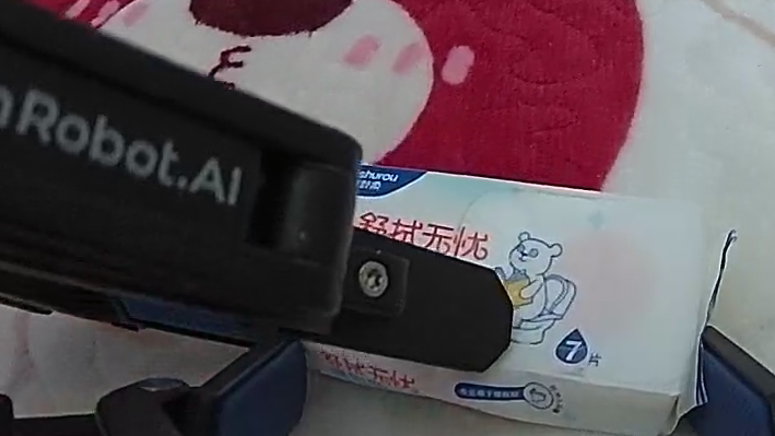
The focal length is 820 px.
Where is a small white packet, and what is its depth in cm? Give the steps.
Position in the image: (613, 283)
Endpoints: (501, 415), (535, 186)
Span in the image = sqrt((535 - 501)**2 + (415 - 186)**2) = 232 px
Real span ~ 4.2 cm
Depth = focal length * real span / span in the image = 820 * 4.2 / 232 = 14.8 cm
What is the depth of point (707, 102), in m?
0.193
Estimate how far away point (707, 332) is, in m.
0.131
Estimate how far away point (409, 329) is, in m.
0.120
